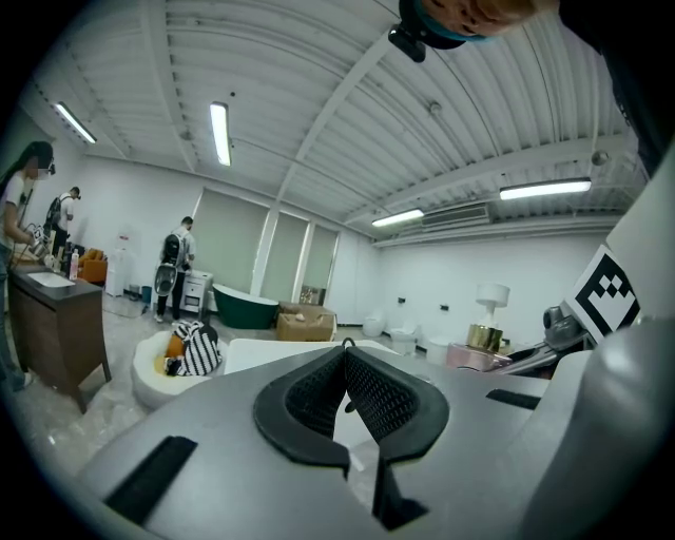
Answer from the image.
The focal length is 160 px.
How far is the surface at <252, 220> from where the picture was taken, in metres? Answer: ~3.062 m
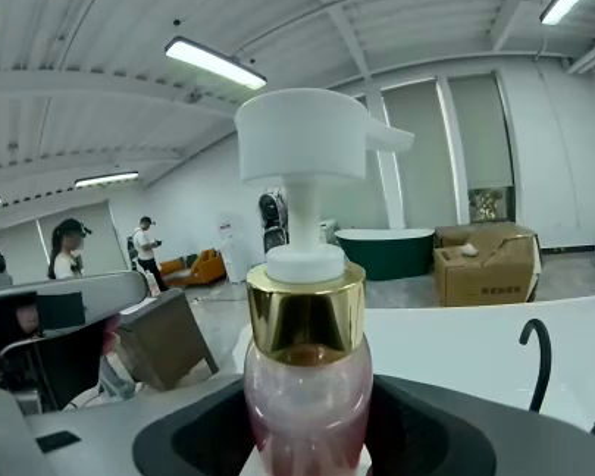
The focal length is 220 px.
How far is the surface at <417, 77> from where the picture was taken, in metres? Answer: ~2.362 m
